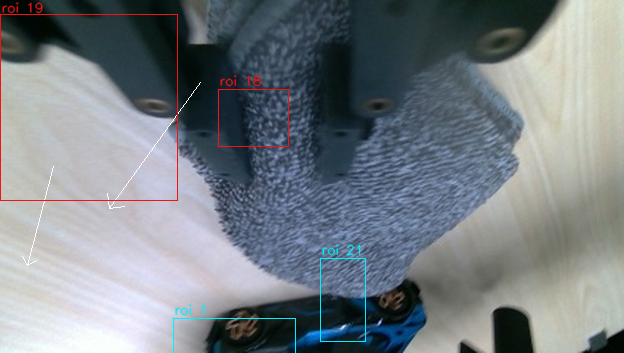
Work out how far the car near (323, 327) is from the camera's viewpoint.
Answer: The distance between the lens and the car near (323, 327) is 7.0 in.
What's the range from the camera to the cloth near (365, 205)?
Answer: The scene depth at the cloth near (365, 205) is 4.2 in.
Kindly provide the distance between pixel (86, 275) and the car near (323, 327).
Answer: The vector from pixel (86, 275) to the car near (323, 327) has a length of 4.8 in.
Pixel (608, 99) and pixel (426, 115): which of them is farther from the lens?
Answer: Of pixel (608, 99) and pixel (426, 115), the more remote from the camera is pixel (608, 99).
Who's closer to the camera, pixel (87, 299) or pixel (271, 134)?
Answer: In the depth comparison of pixel (87, 299) and pixel (271, 134), the closer one is pixel (271, 134).
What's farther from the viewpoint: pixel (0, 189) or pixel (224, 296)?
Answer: Given pixel (0, 189) and pixel (224, 296), the farther one from the lens is pixel (224, 296).
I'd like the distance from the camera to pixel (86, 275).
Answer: Pixel (86, 275) sits 5.7 in from the camera.
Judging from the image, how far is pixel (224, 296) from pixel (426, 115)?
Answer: Measured in 3D, the distance from pixel (224, 296) to pixel (426, 115) is 5.7 in.
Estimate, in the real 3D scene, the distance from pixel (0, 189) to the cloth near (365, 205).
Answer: Measured point to point, pixel (0, 189) and the cloth near (365, 205) are 5.2 in apart.
